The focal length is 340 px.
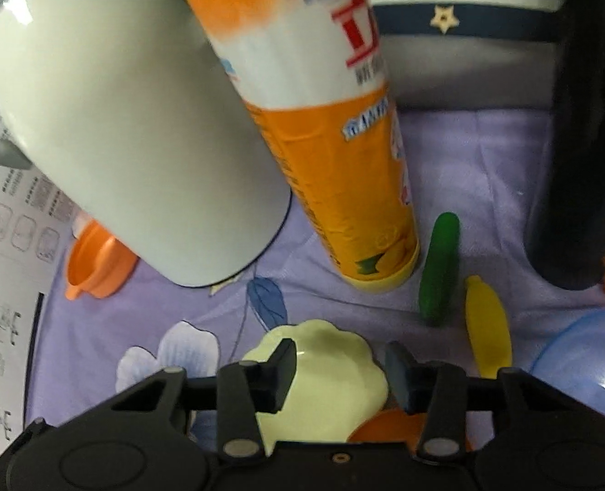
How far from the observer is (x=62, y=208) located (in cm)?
39.4

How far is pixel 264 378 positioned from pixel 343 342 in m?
0.110

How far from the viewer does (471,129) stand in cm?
24.1

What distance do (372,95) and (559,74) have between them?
8.2 centimetres

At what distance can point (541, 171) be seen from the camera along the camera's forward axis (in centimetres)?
14.4

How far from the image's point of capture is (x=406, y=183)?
151mm

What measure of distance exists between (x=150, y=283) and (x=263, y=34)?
27.0cm

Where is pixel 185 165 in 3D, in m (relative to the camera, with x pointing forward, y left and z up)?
(0.191, 0.070, 0.048)

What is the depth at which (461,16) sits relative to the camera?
137 millimetres

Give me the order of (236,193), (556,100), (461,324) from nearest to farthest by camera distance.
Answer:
1. (556,100)
2. (461,324)
3. (236,193)

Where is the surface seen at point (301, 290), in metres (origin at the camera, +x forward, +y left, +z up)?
(0.231, 0.001, -0.030)

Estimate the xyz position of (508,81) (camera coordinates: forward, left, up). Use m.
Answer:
(0.175, -0.131, 0.112)

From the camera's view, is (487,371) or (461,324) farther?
(461,324)

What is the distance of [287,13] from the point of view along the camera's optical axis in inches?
2.94

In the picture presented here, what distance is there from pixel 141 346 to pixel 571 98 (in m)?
0.330

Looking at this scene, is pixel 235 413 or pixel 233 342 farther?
pixel 233 342

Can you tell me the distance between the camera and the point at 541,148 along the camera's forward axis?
0.682 ft

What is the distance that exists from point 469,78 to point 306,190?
0.141 meters

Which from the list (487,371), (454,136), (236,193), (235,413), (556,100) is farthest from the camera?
(454,136)

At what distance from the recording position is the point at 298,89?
0.311 ft

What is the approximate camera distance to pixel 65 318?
1.055ft

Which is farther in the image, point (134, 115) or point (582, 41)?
point (134, 115)

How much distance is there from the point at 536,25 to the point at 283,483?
0.213 m
